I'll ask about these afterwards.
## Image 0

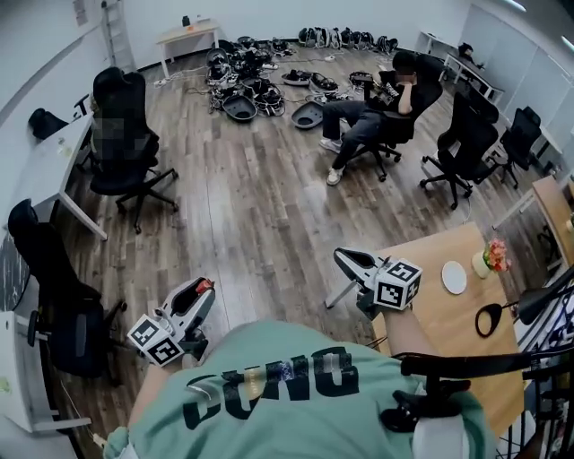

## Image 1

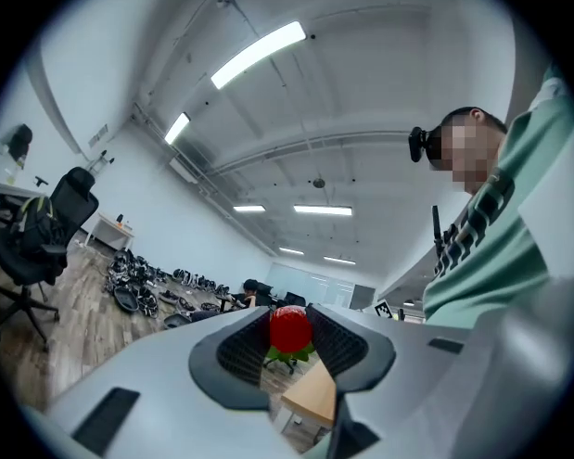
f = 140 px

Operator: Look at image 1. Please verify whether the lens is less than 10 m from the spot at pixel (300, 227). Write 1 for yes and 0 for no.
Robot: 1
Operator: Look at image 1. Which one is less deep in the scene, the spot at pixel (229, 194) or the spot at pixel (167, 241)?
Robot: The spot at pixel (167, 241).
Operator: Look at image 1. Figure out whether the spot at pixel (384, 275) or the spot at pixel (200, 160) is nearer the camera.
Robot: The spot at pixel (200, 160) is in front.
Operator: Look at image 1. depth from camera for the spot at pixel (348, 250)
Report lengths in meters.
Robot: It's roughly 5.86 m from the lens.
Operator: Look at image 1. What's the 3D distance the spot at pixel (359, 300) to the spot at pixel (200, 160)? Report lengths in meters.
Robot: Looks like 7.66 m.
